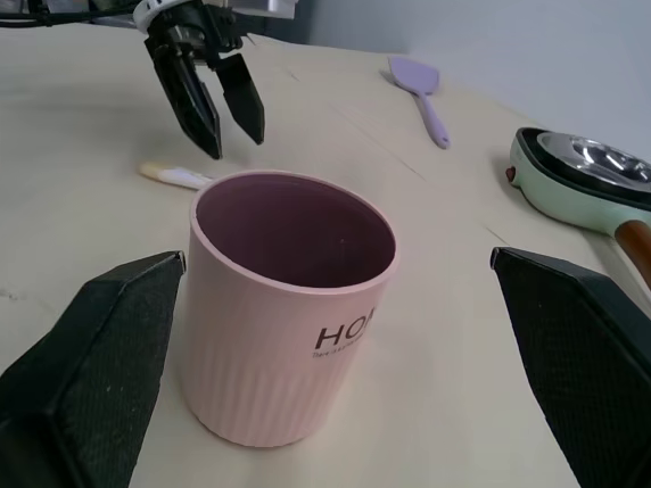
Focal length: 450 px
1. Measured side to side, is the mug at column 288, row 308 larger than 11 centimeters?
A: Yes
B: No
B: No
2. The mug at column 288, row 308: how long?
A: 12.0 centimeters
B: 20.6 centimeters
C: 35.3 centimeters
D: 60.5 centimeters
A: 12.0 centimeters
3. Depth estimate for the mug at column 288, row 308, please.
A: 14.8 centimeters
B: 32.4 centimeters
A: 14.8 centimeters
